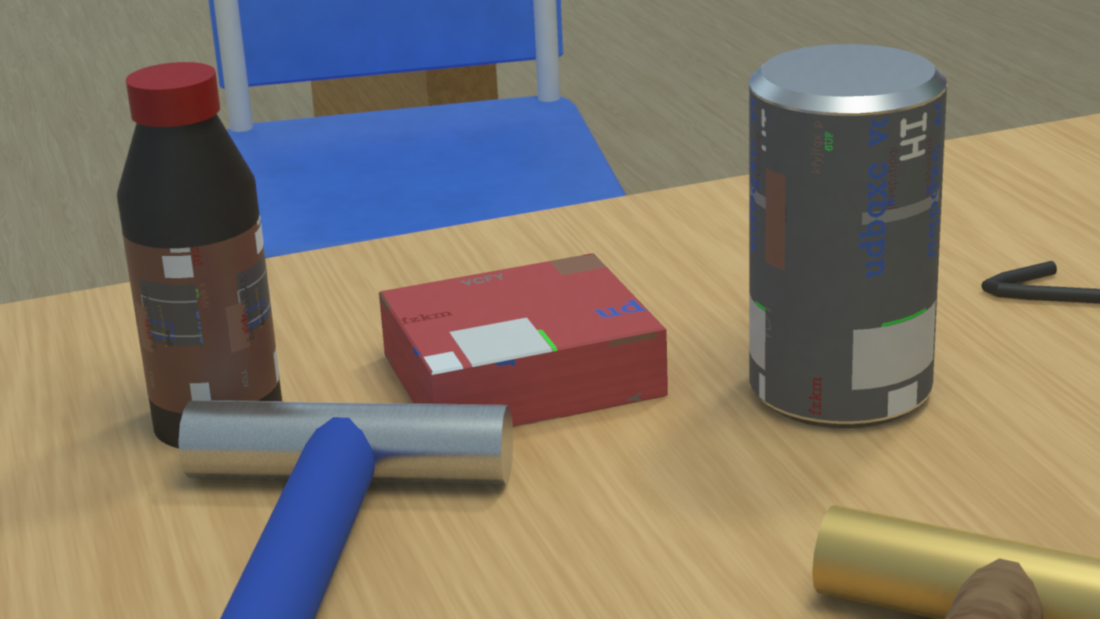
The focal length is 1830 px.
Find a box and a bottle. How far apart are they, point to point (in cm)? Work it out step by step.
Box: at (526, 340), depth ≈ 65.5 cm
Bottle: at (193, 250), depth ≈ 61.8 cm
Difference in the image plane ≈ 11.6 cm
Depth difference = 65.5 - 61.8 = 3.7 cm
Straight-line distance = sqrt(difference in the image plane^2 + depth difference^2) = sqrt(11.6^2 + 3.7^2) = 12.2 cm
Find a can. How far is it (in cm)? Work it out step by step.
Pixel: (845, 232)
Edge pixels: (847, 44), (847, 427)
Span in the image = 427 - 44 = 383 px
Real span ≈ 13.3 cm
Depth = focal length * real span / span in the image = 1830 * 13.3 / 383 = 63.5 cm
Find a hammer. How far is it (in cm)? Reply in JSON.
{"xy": [331, 477], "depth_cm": 58.1}
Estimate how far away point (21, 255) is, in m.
3.101
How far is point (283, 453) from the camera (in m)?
0.614
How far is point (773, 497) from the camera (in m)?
0.604
